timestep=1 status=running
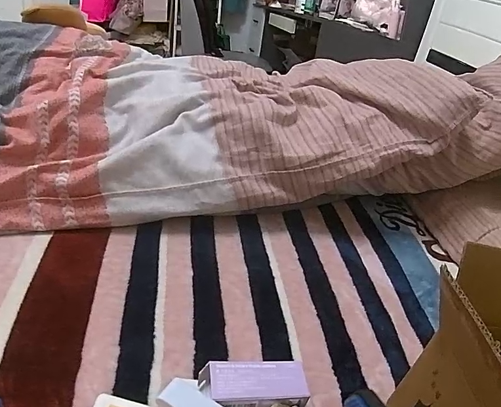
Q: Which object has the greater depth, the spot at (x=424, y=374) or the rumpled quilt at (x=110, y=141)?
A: The rumpled quilt at (x=110, y=141).
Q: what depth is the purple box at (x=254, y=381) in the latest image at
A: 30.6 centimetres.
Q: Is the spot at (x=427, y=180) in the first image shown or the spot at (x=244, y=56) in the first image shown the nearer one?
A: The spot at (x=427, y=180) in the first image shown.
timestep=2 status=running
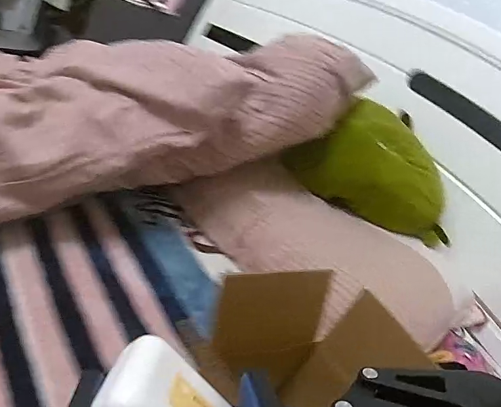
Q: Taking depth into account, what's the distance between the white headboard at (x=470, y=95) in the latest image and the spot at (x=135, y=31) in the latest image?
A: 109.4 centimetres.
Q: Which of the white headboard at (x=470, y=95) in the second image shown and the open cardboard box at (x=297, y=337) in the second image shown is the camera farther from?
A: The white headboard.
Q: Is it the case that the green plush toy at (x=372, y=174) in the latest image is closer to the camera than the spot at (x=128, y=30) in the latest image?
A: Yes.
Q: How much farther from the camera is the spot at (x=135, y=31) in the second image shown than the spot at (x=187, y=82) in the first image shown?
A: 72.8 centimetres.
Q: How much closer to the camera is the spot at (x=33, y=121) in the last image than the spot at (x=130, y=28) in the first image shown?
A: 190.5 centimetres.
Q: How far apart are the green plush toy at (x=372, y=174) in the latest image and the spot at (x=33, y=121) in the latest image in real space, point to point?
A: 55.2 centimetres.
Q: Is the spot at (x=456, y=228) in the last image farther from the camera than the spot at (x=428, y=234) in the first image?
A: Yes.
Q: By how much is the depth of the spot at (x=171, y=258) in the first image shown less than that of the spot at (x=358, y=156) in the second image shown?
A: 25.2 centimetres.
